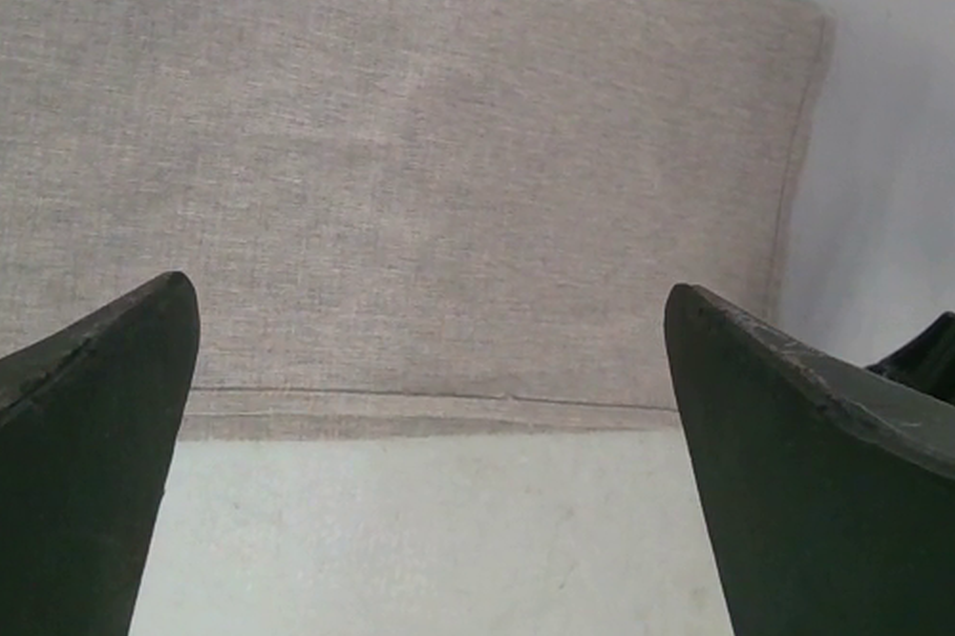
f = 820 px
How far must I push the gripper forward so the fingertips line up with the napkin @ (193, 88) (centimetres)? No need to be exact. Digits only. 15
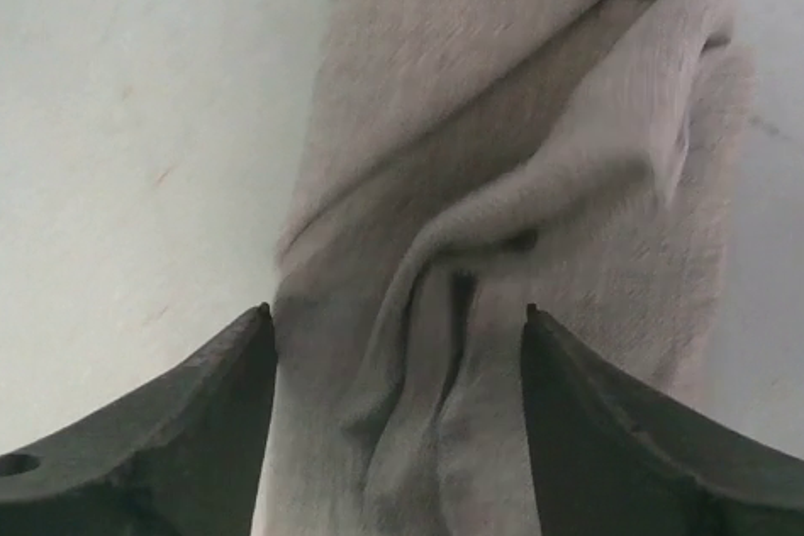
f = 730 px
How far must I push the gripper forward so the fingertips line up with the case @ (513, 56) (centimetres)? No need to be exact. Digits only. 3
